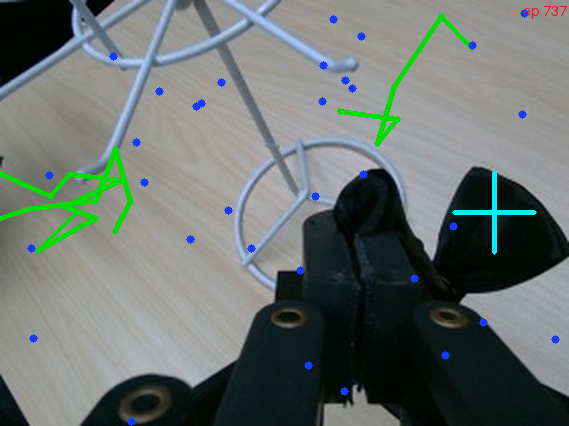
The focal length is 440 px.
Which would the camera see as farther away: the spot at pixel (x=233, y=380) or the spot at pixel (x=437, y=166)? The spot at pixel (x=437, y=166)
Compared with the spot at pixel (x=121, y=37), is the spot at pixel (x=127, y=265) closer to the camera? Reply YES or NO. YES
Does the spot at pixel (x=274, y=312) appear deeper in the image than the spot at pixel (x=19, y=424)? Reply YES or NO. NO
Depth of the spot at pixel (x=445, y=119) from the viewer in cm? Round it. 35 cm
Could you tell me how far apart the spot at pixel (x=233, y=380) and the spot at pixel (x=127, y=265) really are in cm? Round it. 35 cm
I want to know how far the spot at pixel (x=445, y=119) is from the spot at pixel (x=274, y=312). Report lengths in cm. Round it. 32 cm
